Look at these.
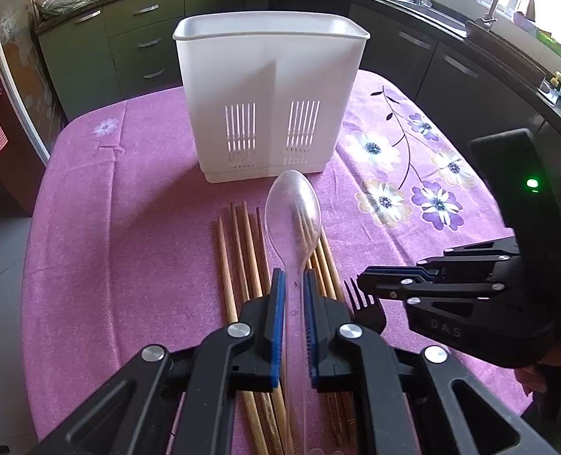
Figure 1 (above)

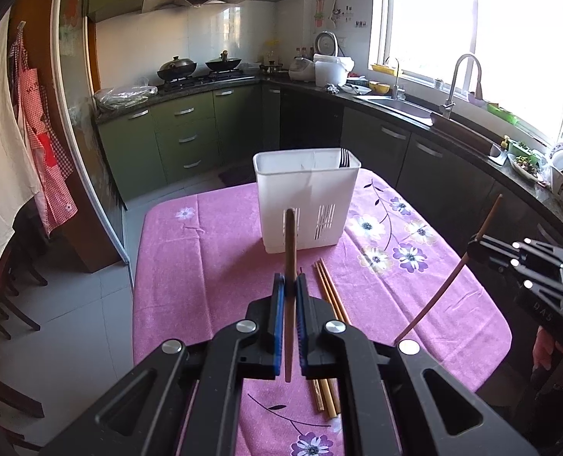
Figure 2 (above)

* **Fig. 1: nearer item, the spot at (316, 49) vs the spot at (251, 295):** spot at (316, 49)
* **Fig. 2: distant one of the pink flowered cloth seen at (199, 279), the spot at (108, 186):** spot at (108, 186)
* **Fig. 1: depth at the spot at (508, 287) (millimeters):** 107
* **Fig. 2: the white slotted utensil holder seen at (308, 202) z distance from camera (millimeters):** 332
